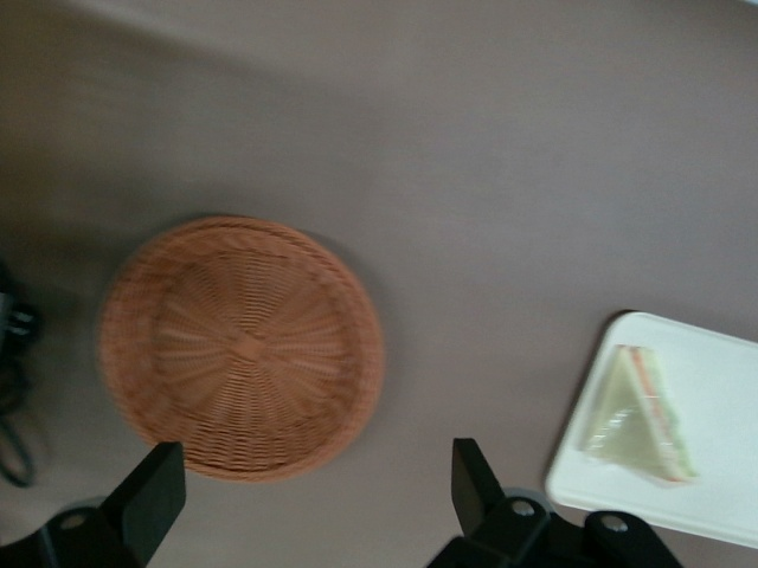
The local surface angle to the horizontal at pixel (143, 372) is 60°.
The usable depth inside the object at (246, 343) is 5 cm.
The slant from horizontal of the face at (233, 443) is 44°.
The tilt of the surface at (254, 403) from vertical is 89°.
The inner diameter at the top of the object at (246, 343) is 28 cm.
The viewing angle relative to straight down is 12°.
